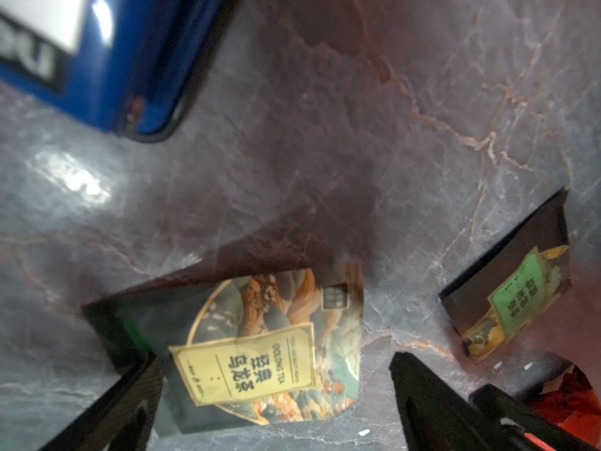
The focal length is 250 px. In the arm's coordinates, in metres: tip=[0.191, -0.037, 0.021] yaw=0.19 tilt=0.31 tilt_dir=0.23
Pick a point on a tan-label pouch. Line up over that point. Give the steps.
Tan-label pouch: pixel (243, 347)
Where the gripper would land: (274, 356)
Gap right in the image ≈ -0.012 m
Gap up in the image ≈ 0.008 m
Image right, in the arm's axes = (cos(yaw), sin(yaw)) = (cos(0.19), sin(0.19)) = (0.982, 0.189)
Image up, in the arm's axes = (-sin(yaw), cos(yaw)) = (-0.189, 0.982)
Move = gap right · image right + gap up · image up = -0.012 · (0.982, 0.189) + 0.008 · (-0.189, 0.982) = (-0.013, 0.006) m
Target = tip + move = (0.191, -0.037) + (-0.013, 0.006) = (0.178, -0.031) m
Length of the move = √((-0.013)² + 0.006²) = 0.014 m
Lined up already (within 0.02 m)? 0.014 < 0.02, so yes
